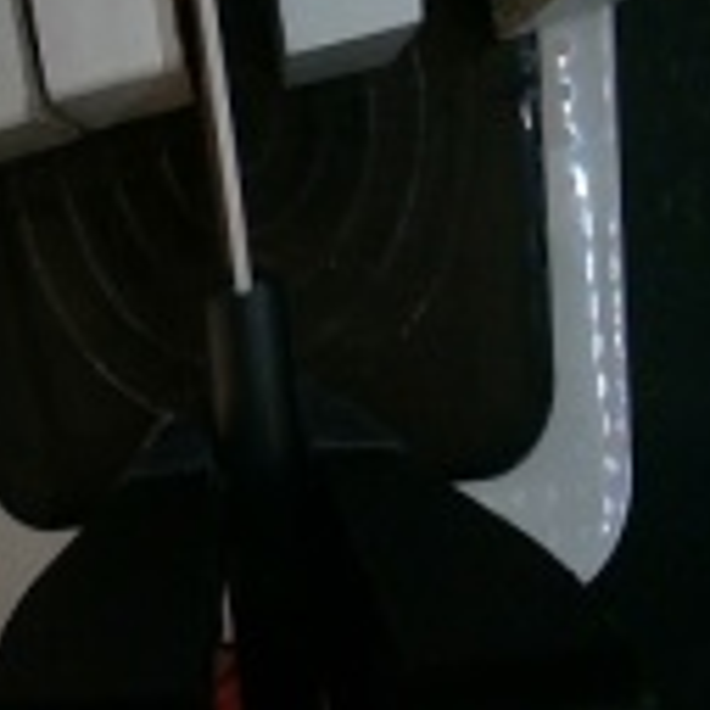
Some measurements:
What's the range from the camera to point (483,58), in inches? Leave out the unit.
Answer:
7.9
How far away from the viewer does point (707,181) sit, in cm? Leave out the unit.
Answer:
22.8
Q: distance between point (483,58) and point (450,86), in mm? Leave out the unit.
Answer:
9
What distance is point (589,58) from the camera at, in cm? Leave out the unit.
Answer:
20.1
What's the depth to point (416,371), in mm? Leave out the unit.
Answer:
198
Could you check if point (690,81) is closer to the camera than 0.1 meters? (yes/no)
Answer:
No
